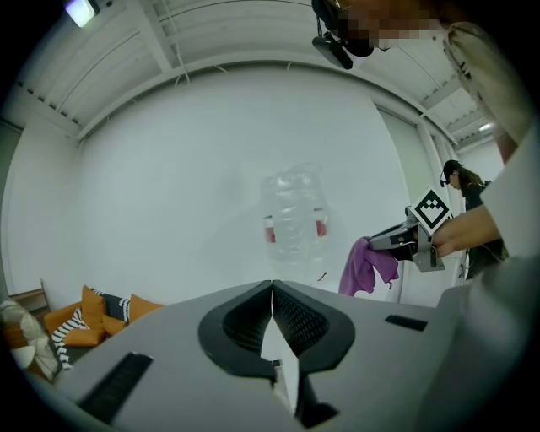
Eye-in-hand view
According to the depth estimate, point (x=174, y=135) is 774 mm from the camera.
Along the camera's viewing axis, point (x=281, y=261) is 456 mm out.
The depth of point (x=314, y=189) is 450 mm.
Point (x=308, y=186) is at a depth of 452 mm.
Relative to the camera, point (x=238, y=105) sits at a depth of 829 mm.
